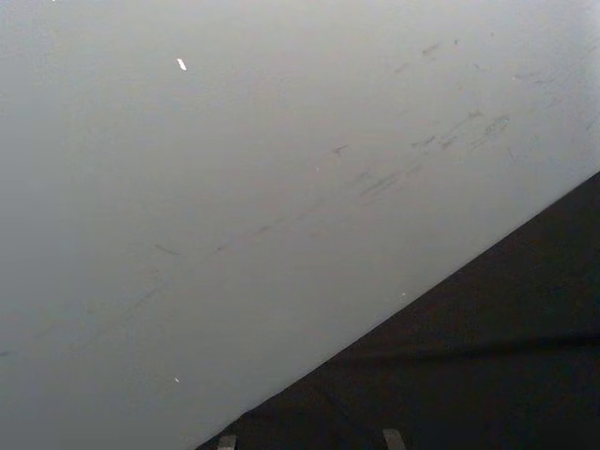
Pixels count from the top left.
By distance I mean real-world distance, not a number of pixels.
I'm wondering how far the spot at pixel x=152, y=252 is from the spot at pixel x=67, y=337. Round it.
Around 4 inches.

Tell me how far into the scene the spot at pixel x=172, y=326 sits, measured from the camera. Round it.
Estimated at 14 inches.

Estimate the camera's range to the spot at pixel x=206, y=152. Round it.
It's 14 inches away.

